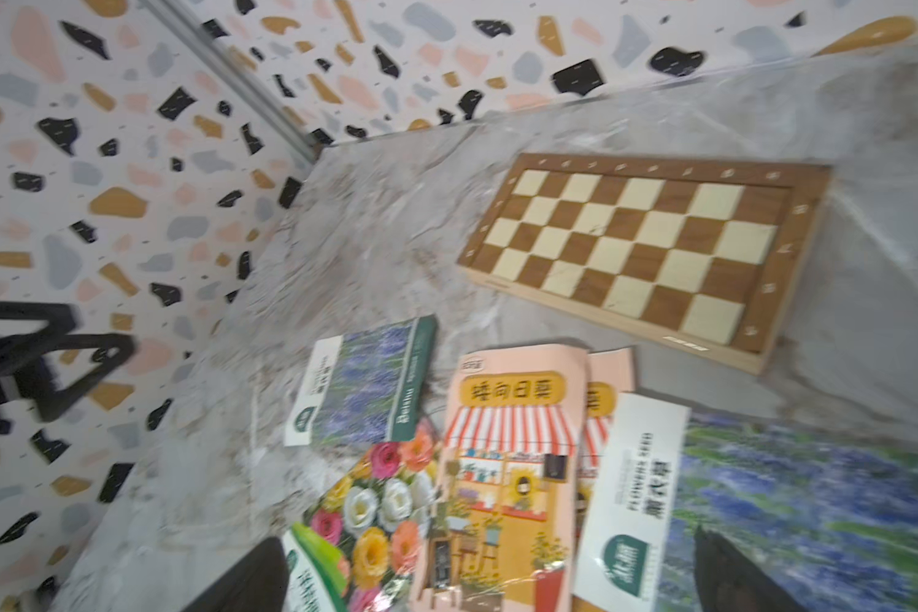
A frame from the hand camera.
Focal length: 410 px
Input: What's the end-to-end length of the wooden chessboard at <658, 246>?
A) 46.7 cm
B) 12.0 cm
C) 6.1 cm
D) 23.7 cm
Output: D) 23.7 cm
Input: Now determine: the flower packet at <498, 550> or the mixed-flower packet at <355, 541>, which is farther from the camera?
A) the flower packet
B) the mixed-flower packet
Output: B) the mixed-flower packet
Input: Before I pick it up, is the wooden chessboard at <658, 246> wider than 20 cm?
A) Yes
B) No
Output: B) No
